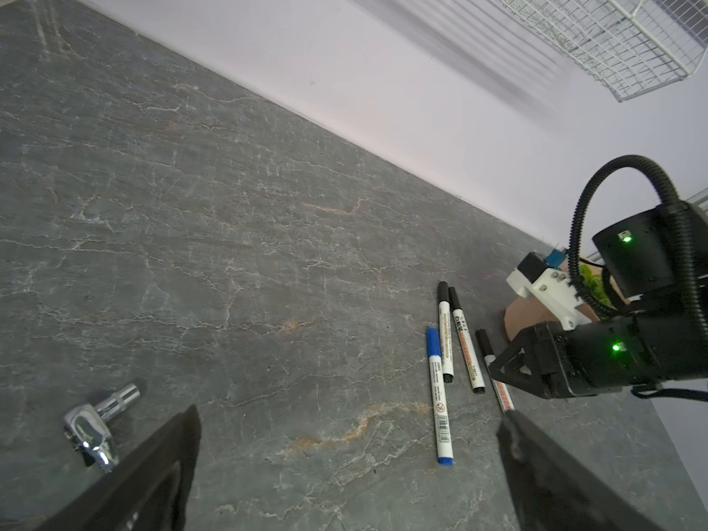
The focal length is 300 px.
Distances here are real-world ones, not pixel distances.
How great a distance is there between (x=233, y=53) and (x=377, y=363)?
0.500m

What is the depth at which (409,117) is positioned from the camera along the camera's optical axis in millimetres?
541

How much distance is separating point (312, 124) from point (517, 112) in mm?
361

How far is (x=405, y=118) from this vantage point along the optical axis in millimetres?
542

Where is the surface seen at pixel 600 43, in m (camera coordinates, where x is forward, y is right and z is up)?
(0.329, 0.263, 0.223)

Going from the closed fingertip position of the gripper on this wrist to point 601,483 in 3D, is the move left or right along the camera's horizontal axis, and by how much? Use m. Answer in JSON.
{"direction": "right", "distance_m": 0.055}

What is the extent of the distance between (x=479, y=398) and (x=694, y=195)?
2.253 ft

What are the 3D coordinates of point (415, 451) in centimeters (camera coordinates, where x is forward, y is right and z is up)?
(30.0, 6.0, -17.1)

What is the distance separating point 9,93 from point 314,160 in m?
0.338

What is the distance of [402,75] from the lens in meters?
0.495

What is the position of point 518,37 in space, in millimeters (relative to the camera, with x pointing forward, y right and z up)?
(463, 249, 326)

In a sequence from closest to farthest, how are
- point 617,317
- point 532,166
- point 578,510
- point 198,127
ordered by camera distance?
point 578,510 → point 617,317 → point 198,127 → point 532,166

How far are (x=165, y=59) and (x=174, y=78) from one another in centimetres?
3.9

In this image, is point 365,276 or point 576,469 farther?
point 365,276

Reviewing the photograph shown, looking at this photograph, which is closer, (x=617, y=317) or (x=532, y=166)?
(x=617, y=317)

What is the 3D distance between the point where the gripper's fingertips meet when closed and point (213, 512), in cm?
18.3

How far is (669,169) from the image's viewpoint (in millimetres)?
614

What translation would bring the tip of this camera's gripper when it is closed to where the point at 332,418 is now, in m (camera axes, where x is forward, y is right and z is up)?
(0.183, -0.015, -0.082)

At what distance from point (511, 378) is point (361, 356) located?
6.85 inches

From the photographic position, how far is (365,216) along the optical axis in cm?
45.3

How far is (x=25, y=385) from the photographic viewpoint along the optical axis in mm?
190

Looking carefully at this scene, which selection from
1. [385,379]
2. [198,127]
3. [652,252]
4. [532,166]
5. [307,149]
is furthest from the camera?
[532,166]

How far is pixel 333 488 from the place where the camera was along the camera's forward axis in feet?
0.819

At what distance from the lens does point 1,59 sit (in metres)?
0.298

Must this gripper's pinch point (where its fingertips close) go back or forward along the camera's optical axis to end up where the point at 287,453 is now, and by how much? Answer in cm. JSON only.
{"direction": "forward", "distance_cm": 15.1}

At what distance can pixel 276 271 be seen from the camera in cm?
32.8

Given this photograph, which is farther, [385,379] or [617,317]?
[385,379]
